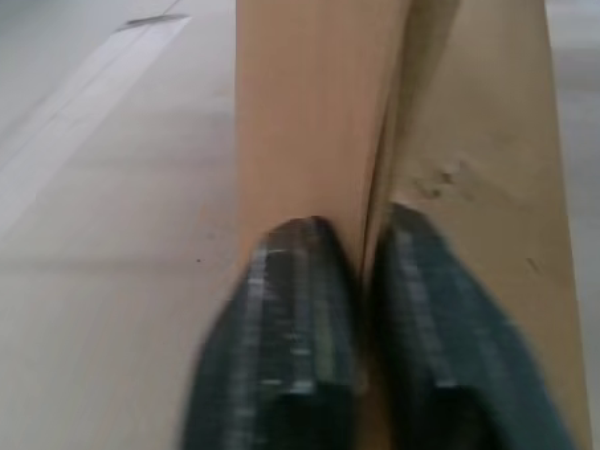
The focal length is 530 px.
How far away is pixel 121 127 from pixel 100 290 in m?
0.133

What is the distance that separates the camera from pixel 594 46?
0.366 metres

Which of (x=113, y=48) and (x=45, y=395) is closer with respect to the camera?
(x=45, y=395)

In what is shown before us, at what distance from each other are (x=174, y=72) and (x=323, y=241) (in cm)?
32.2

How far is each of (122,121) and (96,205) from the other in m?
0.083

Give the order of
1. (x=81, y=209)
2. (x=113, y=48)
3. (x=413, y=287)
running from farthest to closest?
(x=113, y=48), (x=81, y=209), (x=413, y=287)

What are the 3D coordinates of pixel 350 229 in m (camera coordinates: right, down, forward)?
(0.007, 0.001, 0.075)

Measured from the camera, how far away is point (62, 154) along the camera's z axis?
28.1cm

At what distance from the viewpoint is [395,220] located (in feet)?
0.234

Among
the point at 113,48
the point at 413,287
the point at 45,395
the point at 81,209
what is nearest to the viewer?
the point at 413,287

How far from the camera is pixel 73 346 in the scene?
0.586 ft

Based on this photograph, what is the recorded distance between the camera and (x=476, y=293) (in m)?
0.067

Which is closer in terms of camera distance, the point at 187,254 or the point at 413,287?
the point at 413,287

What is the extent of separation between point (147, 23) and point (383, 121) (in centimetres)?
43.1

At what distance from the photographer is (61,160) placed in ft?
0.901

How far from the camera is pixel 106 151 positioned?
11.01 inches

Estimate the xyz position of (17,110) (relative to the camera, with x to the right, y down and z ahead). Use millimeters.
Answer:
(-179, -73, 324)

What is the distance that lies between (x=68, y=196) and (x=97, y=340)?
0.098 metres

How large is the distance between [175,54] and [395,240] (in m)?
0.356

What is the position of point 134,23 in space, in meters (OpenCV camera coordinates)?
(-0.145, -0.178, 0.447)

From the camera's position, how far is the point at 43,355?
6.93 inches

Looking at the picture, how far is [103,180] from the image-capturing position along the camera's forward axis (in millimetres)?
258

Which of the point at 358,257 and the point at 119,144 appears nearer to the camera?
the point at 358,257
